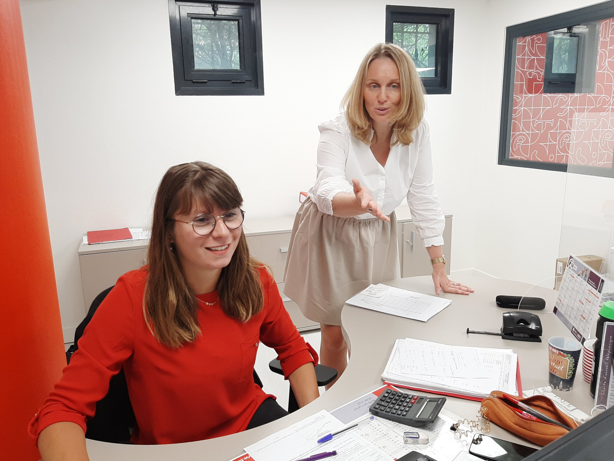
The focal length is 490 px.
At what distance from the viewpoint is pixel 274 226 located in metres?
3.42

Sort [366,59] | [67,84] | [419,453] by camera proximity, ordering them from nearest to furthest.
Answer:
[419,453] → [366,59] → [67,84]

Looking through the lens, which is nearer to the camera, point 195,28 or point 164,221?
point 164,221

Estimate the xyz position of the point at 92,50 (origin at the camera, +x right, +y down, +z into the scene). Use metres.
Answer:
(-1.37, -1.14, 3.11)

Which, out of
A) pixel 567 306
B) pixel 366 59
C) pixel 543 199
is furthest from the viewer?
pixel 543 199

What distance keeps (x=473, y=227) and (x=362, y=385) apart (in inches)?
136

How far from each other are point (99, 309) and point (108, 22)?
2.53 meters

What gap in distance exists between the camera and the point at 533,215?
3809mm

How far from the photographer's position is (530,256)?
3.87 meters

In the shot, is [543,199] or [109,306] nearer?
[109,306]

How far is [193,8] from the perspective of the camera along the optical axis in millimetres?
3308

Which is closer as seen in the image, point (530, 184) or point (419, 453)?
point (419, 453)

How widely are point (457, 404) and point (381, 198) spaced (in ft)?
3.18

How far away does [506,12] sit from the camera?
153 inches

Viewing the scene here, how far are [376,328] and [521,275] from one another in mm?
2830

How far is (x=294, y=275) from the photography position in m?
2.15

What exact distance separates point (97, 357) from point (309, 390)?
60cm

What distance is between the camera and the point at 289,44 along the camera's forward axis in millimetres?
3522

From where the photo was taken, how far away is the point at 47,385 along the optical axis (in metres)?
1.79

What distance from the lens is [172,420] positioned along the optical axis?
1.31m

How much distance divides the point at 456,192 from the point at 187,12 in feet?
8.52

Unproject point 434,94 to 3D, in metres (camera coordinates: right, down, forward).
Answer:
(1.06, -1.12, 4.05)

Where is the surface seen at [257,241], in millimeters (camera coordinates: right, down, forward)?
(-330, 75, 3254)
